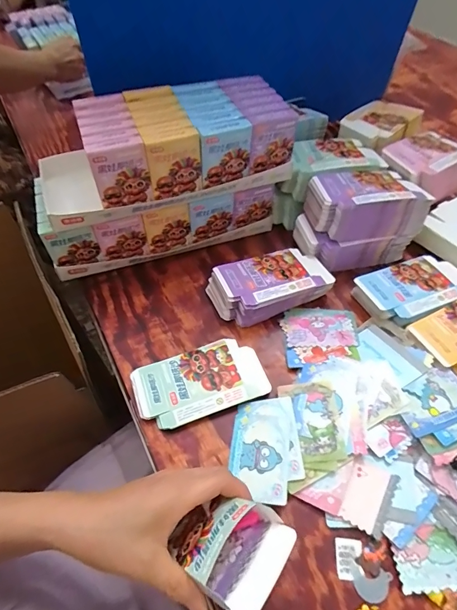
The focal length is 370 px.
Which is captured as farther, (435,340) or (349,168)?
(349,168)

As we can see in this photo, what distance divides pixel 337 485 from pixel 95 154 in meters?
0.432

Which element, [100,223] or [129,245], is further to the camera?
[129,245]

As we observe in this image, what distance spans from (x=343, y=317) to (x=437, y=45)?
3.273 feet

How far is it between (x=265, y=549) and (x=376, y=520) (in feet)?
0.461

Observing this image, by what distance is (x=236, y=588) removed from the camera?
0.258 metres

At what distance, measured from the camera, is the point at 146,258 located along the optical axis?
0.549 meters

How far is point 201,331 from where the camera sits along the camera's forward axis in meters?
0.491

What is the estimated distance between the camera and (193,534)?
0.302 metres

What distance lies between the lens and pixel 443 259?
21.18 inches

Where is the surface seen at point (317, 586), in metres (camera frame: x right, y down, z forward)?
(0.080, 0.253, 0.331)

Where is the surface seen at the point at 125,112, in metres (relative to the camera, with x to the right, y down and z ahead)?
(-0.130, -0.243, 0.466)

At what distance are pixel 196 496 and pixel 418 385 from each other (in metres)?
0.273

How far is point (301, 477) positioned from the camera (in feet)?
1.226

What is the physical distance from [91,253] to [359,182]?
1.268 ft

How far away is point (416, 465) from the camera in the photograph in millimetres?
376

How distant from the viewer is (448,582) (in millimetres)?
323

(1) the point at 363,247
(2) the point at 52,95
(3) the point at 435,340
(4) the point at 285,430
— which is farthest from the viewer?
(2) the point at 52,95

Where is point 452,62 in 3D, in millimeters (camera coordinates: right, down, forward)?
(600, -650, 993)

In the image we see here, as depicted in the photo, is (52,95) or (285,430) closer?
(285,430)

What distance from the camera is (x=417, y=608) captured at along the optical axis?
32.2 centimetres

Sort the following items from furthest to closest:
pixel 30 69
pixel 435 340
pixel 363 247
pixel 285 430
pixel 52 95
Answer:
pixel 52 95 > pixel 30 69 > pixel 363 247 > pixel 435 340 > pixel 285 430

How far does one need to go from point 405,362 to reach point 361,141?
36.3 centimetres
